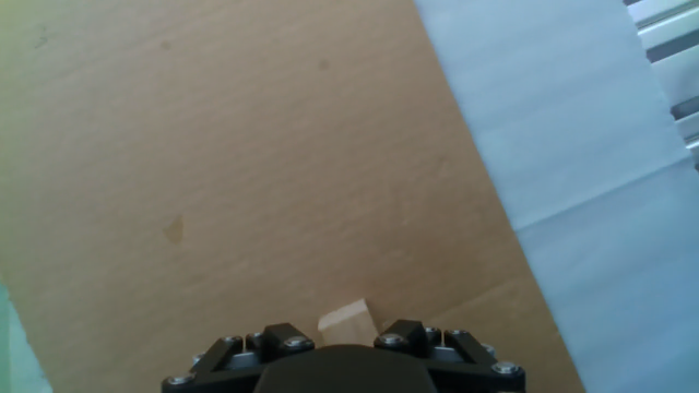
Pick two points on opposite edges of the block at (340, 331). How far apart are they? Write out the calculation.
Physical span ≈ 2.9 cm
Endpoints: (323, 339), (372, 319)
Span in the image = √((372 − 323)² + (339 − 319)²) = 53 px
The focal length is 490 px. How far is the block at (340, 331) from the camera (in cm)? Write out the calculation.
Distance from the camera = focal length × physical span ÷ span in the image = 490 × 2.9 ÷ 53 = 26.8 cm
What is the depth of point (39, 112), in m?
0.29
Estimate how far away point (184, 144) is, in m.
0.29
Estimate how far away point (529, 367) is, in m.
0.30
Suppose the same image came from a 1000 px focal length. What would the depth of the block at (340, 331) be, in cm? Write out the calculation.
Distance from the camera = focal length × physical span ÷ span in the image = 1000 × 2.9 ÷ 53 = 54.7 cm
